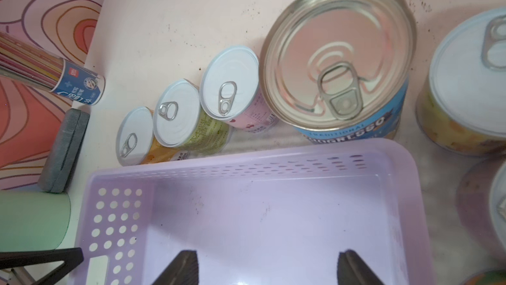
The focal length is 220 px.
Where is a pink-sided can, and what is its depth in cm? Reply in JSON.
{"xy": [231, 96], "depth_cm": 22.1}
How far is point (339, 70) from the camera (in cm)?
12.6
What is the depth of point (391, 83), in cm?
11.2
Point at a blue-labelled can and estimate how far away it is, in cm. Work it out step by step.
Position in the image: (339, 46)
Edge pixels: (263, 44), (407, 73)
Size in the image = sqrt((407 - 263)^2 + (73 - 44)^2) = 147 px
True size ≈ 9.2 cm
Depth = focal length * true size / size in the image = 220 * 9.2 / 147 = 13.8 cm
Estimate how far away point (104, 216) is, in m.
0.27
